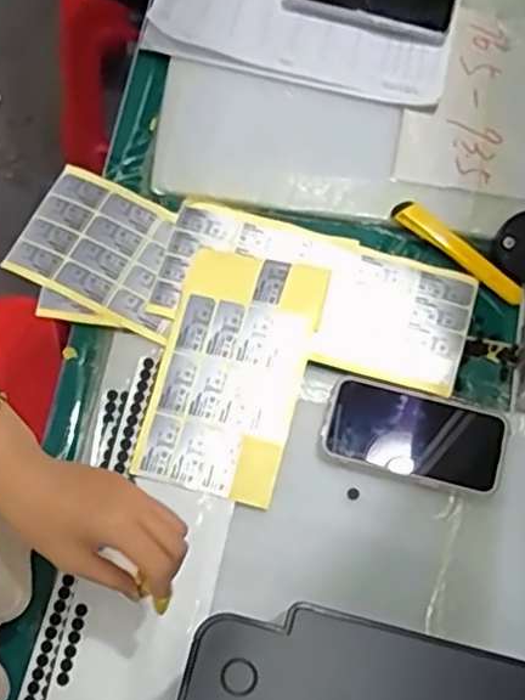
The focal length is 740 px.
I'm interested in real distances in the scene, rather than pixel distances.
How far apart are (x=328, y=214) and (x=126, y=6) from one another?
2.179ft

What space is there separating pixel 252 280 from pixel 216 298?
0.038m

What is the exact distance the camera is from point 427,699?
230mm

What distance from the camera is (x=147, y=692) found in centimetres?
52.5

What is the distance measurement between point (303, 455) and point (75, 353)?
0.221 metres

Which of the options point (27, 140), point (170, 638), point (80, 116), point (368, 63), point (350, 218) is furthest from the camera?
point (27, 140)

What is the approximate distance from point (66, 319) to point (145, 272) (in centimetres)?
8.2

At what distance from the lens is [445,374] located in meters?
0.657

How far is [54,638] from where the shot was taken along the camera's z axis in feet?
1.777

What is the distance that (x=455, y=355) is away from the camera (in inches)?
26.25

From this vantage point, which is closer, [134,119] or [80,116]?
[134,119]

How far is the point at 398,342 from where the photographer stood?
670 millimetres

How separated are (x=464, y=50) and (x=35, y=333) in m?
0.557

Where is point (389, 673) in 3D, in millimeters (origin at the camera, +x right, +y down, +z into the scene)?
(42, 107, 233)

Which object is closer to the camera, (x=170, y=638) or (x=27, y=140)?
(x=170, y=638)

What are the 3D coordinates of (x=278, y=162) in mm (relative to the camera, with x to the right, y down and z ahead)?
(13, -169, 731)

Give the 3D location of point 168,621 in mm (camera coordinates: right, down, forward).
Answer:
(-73, 211, 544)

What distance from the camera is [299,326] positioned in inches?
25.49

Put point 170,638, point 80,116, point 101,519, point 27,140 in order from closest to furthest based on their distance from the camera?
point 101,519, point 170,638, point 80,116, point 27,140

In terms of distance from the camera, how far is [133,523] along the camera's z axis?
447 mm

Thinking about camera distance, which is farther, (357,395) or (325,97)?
(325,97)

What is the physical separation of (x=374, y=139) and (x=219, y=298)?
0.232 meters

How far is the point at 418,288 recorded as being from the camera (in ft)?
2.290
